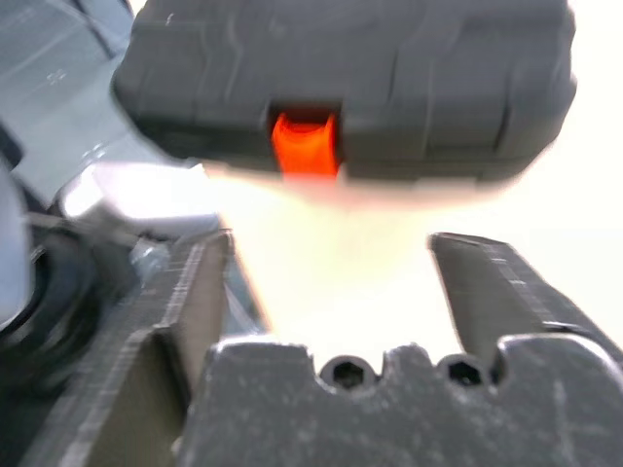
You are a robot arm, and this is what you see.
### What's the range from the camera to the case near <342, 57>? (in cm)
about 18.4 cm

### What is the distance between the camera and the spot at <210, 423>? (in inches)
about 1.9 in

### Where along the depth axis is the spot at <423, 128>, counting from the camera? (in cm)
about 17.1 cm

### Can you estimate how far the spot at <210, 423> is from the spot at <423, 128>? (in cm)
about 15.5 cm

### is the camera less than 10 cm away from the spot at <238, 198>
nope

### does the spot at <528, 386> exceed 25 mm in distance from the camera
yep

